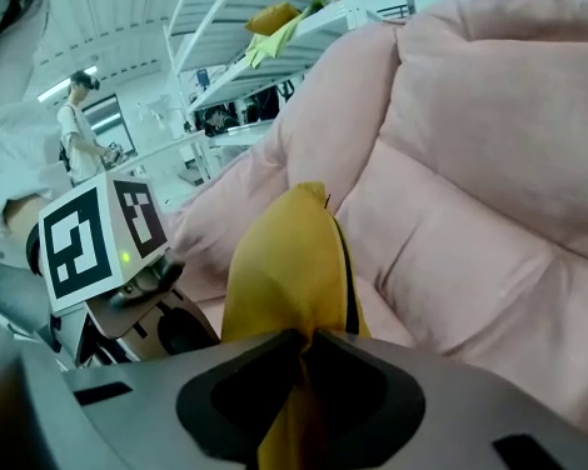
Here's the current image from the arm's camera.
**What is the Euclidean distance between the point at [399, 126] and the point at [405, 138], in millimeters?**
18 mm

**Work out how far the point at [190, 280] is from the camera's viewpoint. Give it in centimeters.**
30.7 cm

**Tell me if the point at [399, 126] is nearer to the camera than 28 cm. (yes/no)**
yes

